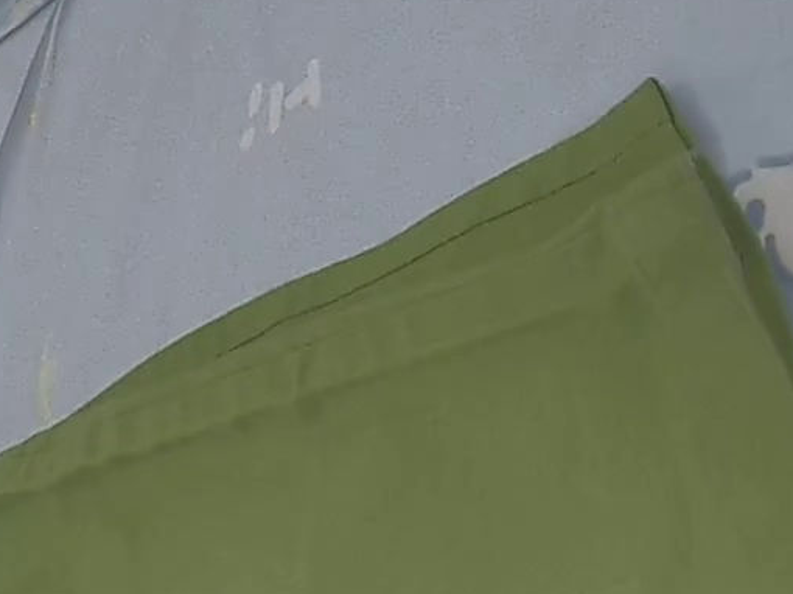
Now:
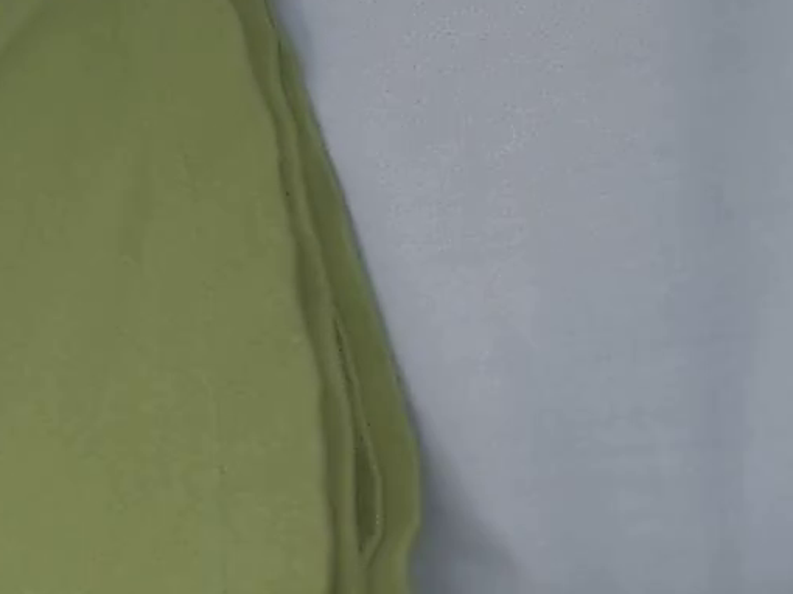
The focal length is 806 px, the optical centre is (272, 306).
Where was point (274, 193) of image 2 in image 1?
out of view
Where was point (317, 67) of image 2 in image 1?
out of view
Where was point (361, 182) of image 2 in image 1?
out of view
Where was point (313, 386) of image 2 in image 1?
out of view
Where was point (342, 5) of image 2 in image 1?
out of view
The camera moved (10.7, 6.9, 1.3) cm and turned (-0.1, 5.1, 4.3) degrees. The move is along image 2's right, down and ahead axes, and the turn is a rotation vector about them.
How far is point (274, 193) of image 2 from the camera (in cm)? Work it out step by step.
In image 1: out of view, so can't triangulate
Depth ≈ 13.4 cm
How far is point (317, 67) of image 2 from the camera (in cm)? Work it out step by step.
In image 1: out of view, so can't triangulate
Depth ≈ 14.3 cm
